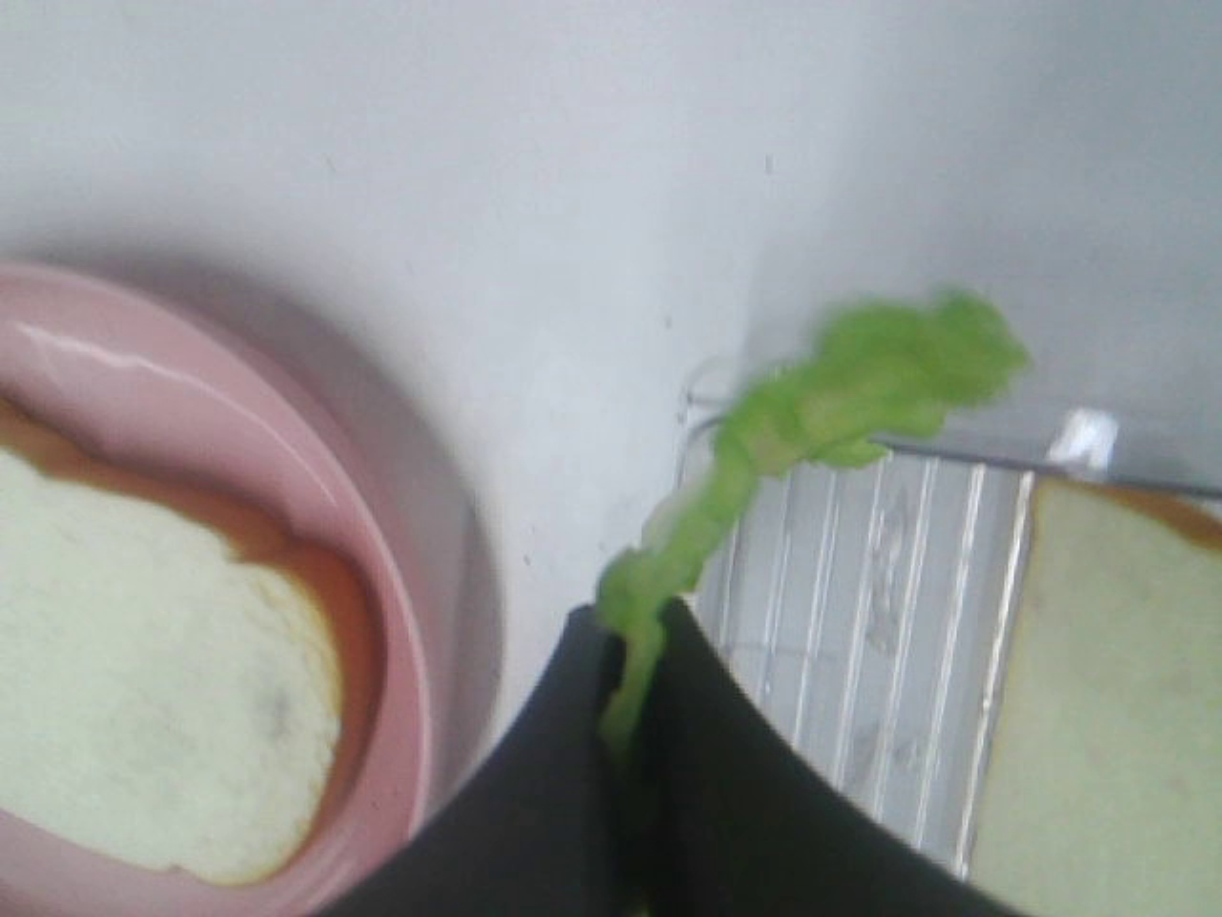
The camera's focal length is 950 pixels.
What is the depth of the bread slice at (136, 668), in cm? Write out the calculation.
Actual size ≈ 10.3 cm
Endpoints: (66, 837), (210, 494)
Size in pixels = √((210 − 66)² + (837 − 494)²) = 372 px
Depth = focal length × actual size / size in pixels = 950 × 10.3 / 372 = 26.3 cm
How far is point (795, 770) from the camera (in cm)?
8.0
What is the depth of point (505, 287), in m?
0.249
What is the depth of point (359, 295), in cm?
25.5
